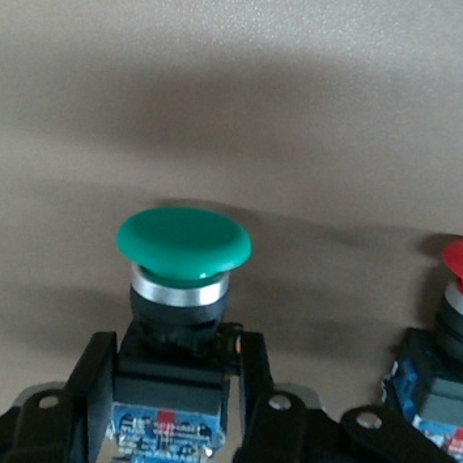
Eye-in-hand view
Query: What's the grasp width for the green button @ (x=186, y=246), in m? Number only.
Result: 0.04
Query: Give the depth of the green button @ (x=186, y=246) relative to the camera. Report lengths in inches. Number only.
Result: 6
